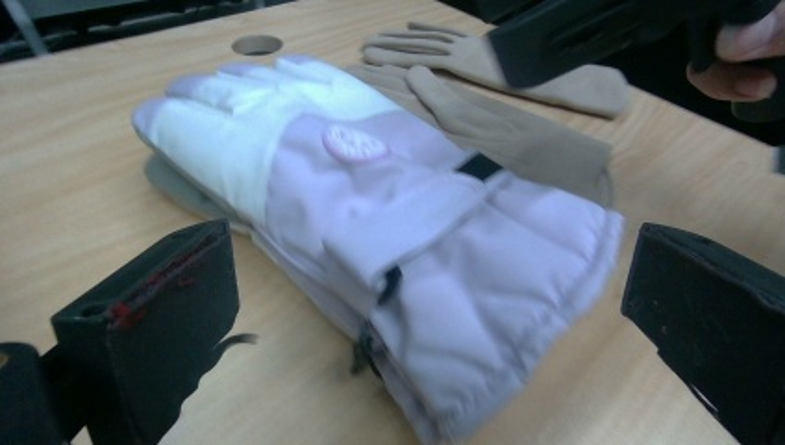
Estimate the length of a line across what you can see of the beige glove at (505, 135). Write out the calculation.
True span ≈ 24.0 cm
Endpoints: (347, 69), (610, 179)
Span in pixels = √((610 - 347)² + (179 - 69)²) = 285 px
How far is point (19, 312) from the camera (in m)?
0.192
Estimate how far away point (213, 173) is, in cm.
18.6
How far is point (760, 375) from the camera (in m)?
0.062
